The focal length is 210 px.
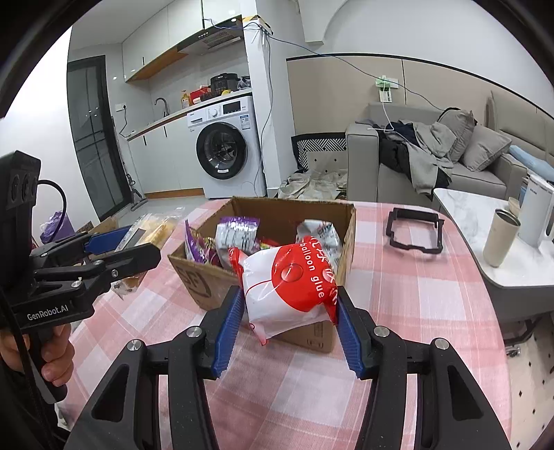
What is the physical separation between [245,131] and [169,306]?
171.4 centimetres

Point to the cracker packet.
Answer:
(152,230)

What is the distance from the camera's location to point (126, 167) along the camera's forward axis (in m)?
2.320

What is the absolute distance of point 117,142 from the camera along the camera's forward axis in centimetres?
203.1

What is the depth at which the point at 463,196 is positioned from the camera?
0.750m

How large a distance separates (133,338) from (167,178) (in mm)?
2671

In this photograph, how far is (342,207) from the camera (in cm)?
29.5

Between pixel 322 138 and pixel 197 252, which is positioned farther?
pixel 322 138

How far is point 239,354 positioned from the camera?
0.241 meters

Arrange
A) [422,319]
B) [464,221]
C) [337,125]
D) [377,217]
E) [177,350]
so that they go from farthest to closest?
[337,125] → [464,221] → [377,217] → [422,319] → [177,350]

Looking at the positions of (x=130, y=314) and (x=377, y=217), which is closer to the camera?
(x=130, y=314)

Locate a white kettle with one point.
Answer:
(538, 211)

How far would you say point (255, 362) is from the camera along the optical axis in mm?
229

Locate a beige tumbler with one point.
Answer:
[500,239]

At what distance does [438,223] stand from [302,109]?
2203 mm

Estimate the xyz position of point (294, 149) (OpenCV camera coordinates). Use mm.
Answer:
(98, -1017, 2243)

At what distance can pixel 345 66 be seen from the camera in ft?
5.333

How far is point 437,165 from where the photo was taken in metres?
1.118

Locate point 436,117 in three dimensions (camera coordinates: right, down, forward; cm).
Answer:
(153.0, -124.5, 148.0)

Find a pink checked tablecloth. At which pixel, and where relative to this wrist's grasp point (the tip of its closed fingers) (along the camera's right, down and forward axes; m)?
[398, 277], offset (0.185, 0.026, 0.184)

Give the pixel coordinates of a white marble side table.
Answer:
(512, 277)

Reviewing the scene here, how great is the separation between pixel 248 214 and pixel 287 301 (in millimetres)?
286
